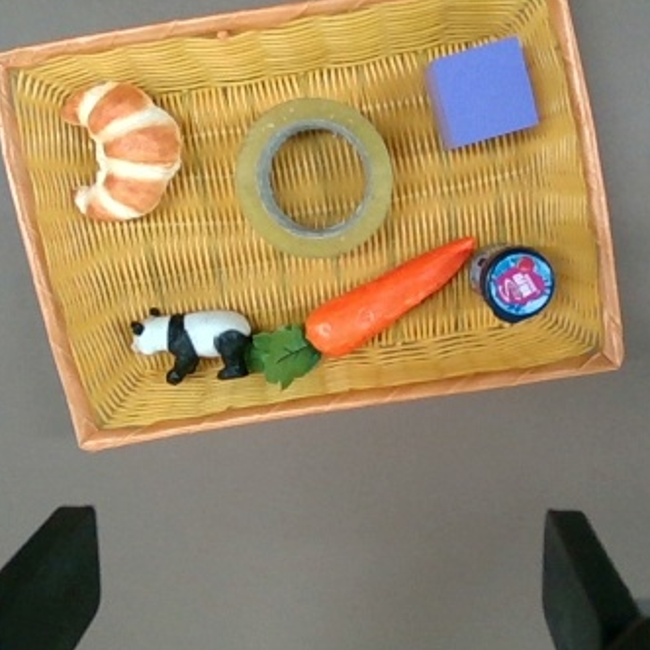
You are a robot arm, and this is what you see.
Horizontally, the little panda is offset from the gripper to the left.
The side offset from the fingertips to the tape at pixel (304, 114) works out to 3.5 cm to the left.
To land the fingertips on the tray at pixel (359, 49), translate the gripper 0.3 cm to the right, 18.7 cm up and 40.5 cm forward.
The sideways correction needed to align the end effector with the carrot is 0.3 cm to the right.
To center on the block, the arm must translate right.
Along the gripper's pointing direction, the tape lies ahead of the fingertips by 37.2 cm.
